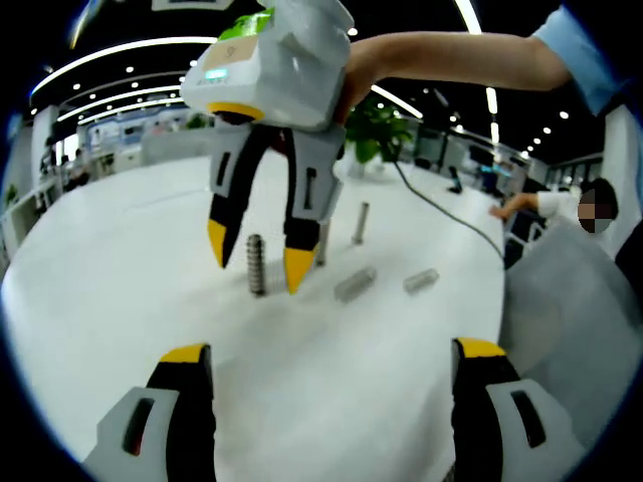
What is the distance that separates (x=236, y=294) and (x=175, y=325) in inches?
2.59

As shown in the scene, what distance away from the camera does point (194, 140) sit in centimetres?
79.4

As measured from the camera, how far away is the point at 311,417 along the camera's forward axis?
0.326 ft

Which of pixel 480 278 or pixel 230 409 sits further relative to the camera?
pixel 480 278

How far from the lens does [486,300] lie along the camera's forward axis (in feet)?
0.71

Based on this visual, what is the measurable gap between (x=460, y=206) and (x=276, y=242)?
69.6 cm

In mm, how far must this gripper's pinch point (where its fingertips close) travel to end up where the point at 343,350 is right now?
39

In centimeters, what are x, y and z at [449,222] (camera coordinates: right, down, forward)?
(30.0, -5.9, 46.6)

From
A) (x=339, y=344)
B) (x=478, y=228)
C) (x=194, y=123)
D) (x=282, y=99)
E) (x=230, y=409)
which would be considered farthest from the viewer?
(x=194, y=123)

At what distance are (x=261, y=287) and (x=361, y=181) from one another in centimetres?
58.3

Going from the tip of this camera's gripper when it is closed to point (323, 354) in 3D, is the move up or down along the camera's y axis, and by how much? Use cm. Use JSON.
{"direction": "down", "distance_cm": 2.2}

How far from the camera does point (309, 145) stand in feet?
0.39

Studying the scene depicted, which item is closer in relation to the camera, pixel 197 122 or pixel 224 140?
pixel 224 140

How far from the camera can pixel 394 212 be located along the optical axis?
1.467ft

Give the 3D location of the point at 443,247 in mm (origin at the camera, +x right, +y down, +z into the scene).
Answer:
(201, 2, 334)

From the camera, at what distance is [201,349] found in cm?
8.5

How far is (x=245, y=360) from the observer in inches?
4.99

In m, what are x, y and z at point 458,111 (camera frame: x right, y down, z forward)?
(3.114, -3.207, 3.646)

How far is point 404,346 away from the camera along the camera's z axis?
0.15m

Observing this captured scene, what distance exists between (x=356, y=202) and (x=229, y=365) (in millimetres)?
412

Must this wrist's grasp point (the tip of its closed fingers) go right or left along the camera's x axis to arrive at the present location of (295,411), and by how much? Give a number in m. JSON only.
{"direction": "left", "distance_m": 0.023}

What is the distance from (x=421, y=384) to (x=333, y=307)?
4.03 inches

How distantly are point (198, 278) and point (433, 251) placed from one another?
328 millimetres

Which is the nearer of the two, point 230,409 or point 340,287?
point 230,409

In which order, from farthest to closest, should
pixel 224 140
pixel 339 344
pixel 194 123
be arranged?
pixel 194 123
pixel 339 344
pixel 224 140

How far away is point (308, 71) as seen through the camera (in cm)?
6.6

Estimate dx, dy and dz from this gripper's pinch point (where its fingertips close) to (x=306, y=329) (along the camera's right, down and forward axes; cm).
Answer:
(-2.1, 0.9, 4.6)
